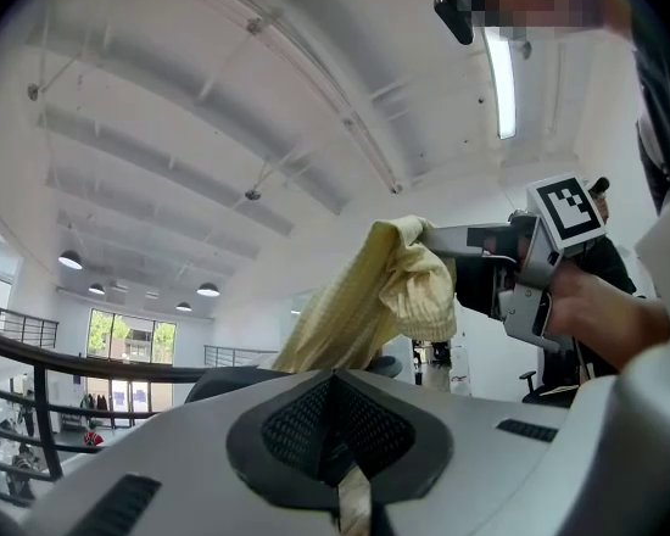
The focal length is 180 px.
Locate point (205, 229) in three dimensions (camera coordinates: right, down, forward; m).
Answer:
(-2.954, -0.913, 3.661)

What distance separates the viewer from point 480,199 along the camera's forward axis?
2132mm

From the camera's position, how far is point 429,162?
2.42m

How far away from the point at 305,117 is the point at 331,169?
918mm

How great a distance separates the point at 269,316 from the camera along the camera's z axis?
420.2 cm

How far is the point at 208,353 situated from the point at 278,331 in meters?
3.78

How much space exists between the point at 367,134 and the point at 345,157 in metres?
0.59

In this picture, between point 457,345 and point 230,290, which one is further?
point 230,290

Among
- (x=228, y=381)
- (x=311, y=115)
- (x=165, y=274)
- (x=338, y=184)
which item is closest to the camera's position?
(x=228, y=381)

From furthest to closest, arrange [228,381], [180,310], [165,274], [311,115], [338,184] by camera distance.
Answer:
[180,310] → [165,274] → [338,184] → [311,115] → [228,381]

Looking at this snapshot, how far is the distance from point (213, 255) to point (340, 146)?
4107mm

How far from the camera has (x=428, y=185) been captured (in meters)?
2.63

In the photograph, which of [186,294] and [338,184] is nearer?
[338,184]

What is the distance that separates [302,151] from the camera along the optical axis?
7.688 feet

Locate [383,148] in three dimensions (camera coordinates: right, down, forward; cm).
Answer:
(63.7, -159.1, 218.1)

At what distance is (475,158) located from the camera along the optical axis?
7.242 feet

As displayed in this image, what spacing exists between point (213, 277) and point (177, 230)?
85.30 inches

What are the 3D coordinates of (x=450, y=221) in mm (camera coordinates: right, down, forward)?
(1620, -676, 2344)

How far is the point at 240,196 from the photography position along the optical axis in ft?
10.20

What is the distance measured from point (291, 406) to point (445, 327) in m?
0.14

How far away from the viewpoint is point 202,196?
9.120ft

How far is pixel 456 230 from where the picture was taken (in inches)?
6.49

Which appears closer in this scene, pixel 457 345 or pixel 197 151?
pixel 197 151
